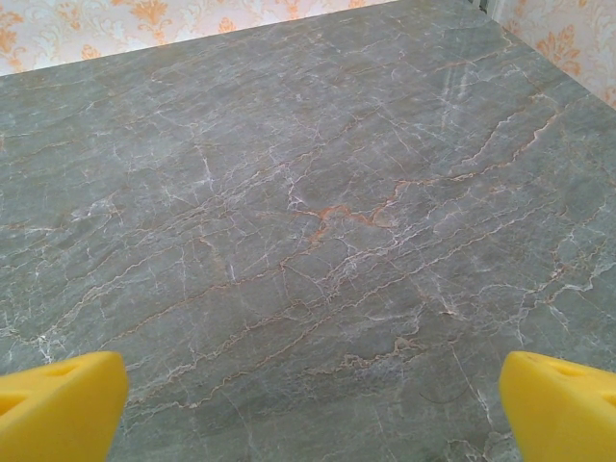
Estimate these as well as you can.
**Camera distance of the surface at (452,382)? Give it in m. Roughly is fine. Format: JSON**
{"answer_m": 0.15}

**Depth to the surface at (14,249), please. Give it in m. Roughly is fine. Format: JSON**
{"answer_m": 0.21}

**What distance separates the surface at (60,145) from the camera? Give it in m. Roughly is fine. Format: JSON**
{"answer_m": 0.27}

